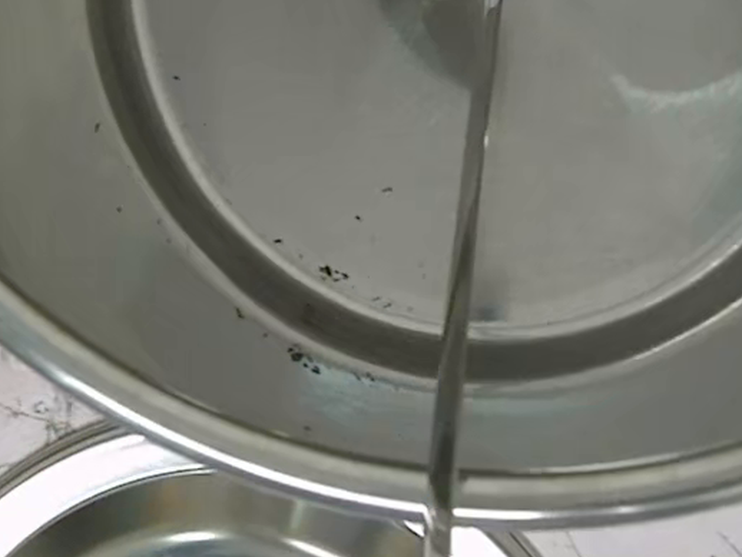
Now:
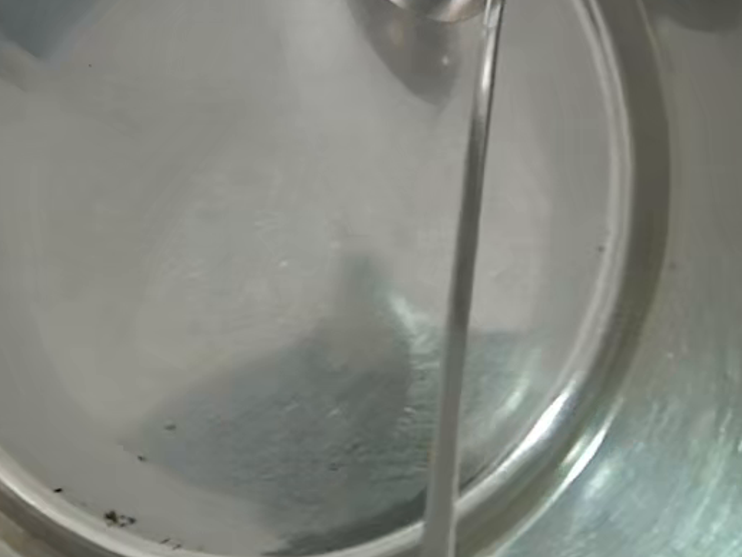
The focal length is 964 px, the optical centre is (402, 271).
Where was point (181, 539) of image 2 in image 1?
[390, 299]
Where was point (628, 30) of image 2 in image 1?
out of view
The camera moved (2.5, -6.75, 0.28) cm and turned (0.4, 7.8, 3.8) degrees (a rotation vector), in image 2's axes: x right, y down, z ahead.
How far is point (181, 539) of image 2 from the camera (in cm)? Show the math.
Match in image 1: (390, 299)
Lens distortion: small, but non-square pixels can throw off triangulation
Depth by eye ≈ 30.5 cm
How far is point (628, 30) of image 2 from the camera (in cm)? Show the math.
Match in image 1: out of view, so can't triangulate
Depth by eye ≈ 30.0 cm
